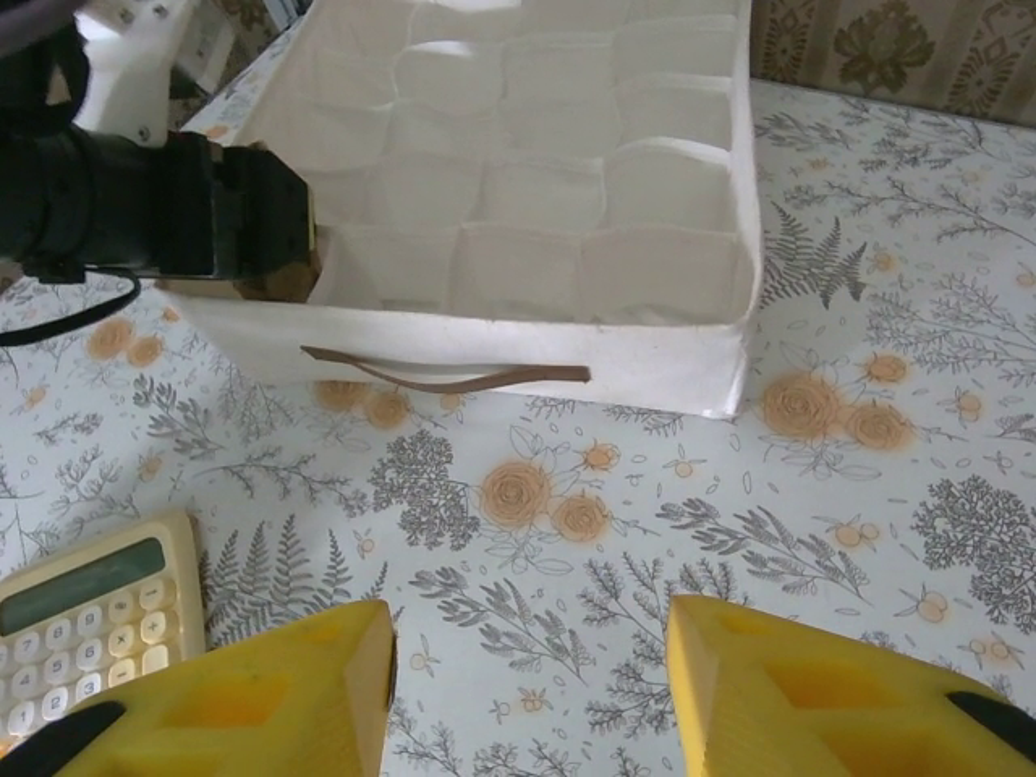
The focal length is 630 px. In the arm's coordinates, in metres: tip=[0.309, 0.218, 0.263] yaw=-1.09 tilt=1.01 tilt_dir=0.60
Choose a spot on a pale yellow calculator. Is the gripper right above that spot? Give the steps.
Pale yellow calculator: pixel (89, 624)
Spot straight below the gripper: (620, 733)
Error right in the image ≈ -0.289 m
Error up in the image ≈ 0.058 m
Image right, in the arm's axes = (cos(yaw), sin(yaw)) = (cos(-1.09), sin(-1.09)) = (0.462, -0.887)
Image up, in the arm's axes = (-sin(yaw), cos(yaw)) = (0.887, 0.462)
Move = error right × image right + error up × image up = -0.289 × (0.462, -0.887) + 0.058 × (0.887, 0.462) = (-0.082, 0.283) m
Goal = tip + move = (0.309, 0.218) + (-0.082, 0.283) = (0.227, 0.501) m
Distance to move = √((-0.082)² + 0.283²) = 0.295 m
Lined up (within 0.02 m)? 0.295 ≥ 0.02, so no
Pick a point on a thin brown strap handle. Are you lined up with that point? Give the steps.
Thin brown strap handle: pixel (445, 387)
Spot straight below the gripper: (620, 733)
Error right in the image ≈ -0.081 m
Error up in the image ≈ 0.175 m
Image right, in the arm's axes = (cos(yaw), sin(yaw)) = (cos(-1.09), sin(-1.09)) = (0.462, -0.887)
Image up, in the arm's axes = (-sin(yaw), cos(yaw)) = (0.887, 0.462)
Move = error right × image right + error up × image up = -0.081 × (0.462, -0.887) + 0.175 × (0.887, 0.462) = (0.118, 0.153) m
Goal = tip + move = (0.309, 0.218) + (0.118, 0.153) = (0.427, 0.371) m
Distance to move = √(0.118² + 0.153²) = 0.193 m
Lined up (within 0.02 m)? 0.193 ≥ 0.02, so no
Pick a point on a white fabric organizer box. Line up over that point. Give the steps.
White fabric organizer box: pixel (486, 348)
Spot straight below the gripper: (620, 733)
Error right in the image ≈ -0.047 m
Error up in the image ≈ 0.169 m
Image right, in the arm's axes = (cos(yaw), sin(yaw)) = (cos(-1.09), sin(-1.09)) = (0.462, -0.887)
Image up, in the arm's axes = (-sin(yaw), cos(yaw)) = (0.887, 0.462)
Move = error right × image right + error up × image up = -0.047 × (0.462, -0.887) + 0.169 × (0.887, 0.462) = (0.128, 0.120) m
Goal = tip + move = (0.309, 0.218) + (0.128, 0.120) = (0.437, 0.338) m
Distance to move = √(0.128² + 0.120²) = 0.175 m
Lined up before the move (within 0.02 m)? 0.175 ≥ 0.02, so no
